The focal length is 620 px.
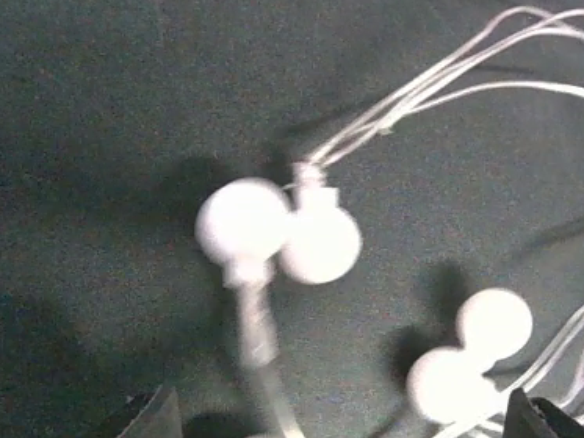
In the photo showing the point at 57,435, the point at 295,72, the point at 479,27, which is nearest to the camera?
the point at 57,435

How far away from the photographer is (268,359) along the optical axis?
0.123 meters

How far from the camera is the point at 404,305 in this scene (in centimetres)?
13.8

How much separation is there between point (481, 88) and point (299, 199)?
59 mm

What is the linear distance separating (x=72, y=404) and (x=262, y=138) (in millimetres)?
59

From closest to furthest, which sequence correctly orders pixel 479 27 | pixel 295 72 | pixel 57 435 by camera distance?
pixel 57 435
pixel 295 72
pixel 479 27

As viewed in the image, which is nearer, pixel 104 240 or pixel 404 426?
pixel 104 240

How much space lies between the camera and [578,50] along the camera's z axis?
6.54 inches

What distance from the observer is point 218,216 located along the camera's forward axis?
0.115m

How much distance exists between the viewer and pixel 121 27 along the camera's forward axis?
0.369 feet

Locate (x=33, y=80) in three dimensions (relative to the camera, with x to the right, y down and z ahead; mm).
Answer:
(-43, -23, 106)

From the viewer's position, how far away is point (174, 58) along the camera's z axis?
11.7 cm

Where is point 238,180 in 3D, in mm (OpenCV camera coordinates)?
(-10, -7, 121)

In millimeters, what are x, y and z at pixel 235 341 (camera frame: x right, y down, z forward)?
(-11, 24, 120)

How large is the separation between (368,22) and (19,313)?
91 mm

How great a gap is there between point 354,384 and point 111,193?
0.064 meters

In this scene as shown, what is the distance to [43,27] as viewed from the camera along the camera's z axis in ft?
0.350

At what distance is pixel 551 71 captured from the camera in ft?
0.528

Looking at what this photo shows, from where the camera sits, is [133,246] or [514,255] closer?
[133,246]

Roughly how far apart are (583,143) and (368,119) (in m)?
0.072

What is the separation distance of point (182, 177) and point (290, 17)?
41 mm

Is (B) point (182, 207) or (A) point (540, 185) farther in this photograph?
(A) point (540, 185)

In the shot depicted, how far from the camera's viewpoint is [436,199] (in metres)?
0.143
